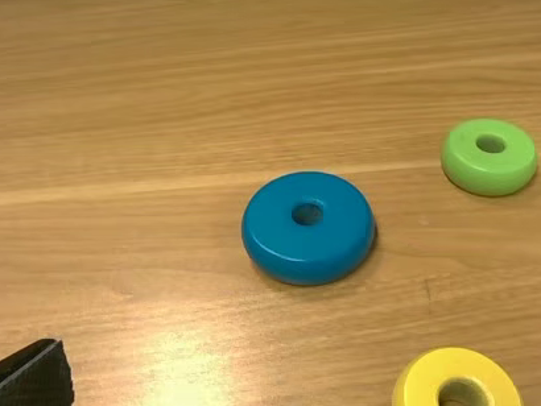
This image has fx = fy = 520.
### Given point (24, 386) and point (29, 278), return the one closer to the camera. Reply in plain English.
Point (24, 386) sits closer.

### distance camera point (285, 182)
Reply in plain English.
I'd estimate 27.6cm.

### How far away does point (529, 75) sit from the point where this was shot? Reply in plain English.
It's roughly 36.0cm from the lens.

